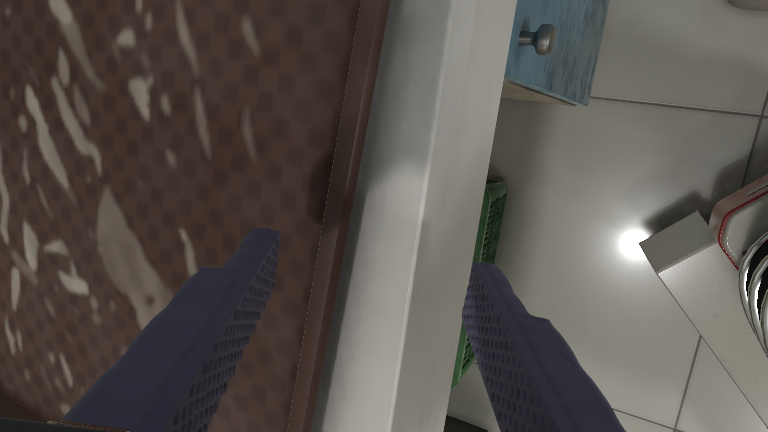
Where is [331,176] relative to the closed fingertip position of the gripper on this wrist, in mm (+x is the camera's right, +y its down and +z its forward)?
(-17, -39, 11)

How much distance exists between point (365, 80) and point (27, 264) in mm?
282

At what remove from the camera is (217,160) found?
10.52 inches

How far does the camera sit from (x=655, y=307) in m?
1.021

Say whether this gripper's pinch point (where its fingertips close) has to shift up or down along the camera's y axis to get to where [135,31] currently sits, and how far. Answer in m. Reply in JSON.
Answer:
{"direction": "up", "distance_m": 0.119}

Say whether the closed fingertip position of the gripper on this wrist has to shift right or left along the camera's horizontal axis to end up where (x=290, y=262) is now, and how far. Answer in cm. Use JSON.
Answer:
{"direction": "left", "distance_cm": 4.1}

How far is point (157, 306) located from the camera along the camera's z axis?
0.988ft

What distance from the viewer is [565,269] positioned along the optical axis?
1084mm

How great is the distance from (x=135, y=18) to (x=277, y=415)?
0.218m

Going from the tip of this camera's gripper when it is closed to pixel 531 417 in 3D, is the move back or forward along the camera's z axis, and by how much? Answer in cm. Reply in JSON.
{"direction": "back", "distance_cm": 8.4}

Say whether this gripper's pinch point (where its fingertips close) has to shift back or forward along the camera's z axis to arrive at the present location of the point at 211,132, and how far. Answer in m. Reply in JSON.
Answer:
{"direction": "forward", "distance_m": 0.059}

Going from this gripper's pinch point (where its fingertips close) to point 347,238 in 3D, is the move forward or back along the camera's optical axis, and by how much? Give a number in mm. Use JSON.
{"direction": "forward", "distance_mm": 37}

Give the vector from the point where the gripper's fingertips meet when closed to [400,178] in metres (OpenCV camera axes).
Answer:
(0.011, -0.039, 0.021)

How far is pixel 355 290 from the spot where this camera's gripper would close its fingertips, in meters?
0.042

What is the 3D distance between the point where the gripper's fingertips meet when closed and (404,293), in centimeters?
3.3

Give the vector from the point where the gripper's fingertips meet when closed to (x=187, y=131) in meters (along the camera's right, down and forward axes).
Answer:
(-0.096, -0.066, 0.066)

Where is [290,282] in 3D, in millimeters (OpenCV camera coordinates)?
(-45, 32, 258)

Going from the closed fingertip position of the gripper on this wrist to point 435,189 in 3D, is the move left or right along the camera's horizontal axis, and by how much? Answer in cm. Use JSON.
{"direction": "right", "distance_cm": 2.7}

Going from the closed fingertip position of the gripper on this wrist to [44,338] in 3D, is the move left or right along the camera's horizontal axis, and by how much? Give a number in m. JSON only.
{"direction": "left", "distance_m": 0.221}
